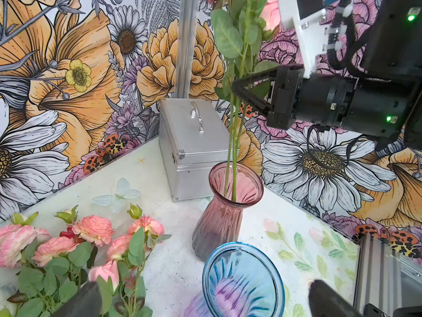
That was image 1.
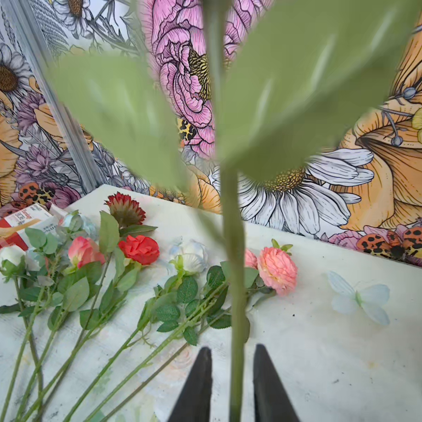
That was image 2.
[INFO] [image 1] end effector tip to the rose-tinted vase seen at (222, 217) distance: 0.307 m.
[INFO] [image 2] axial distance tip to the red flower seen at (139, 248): 0.328 m.
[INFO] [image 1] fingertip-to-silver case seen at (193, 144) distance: 0.438 m.
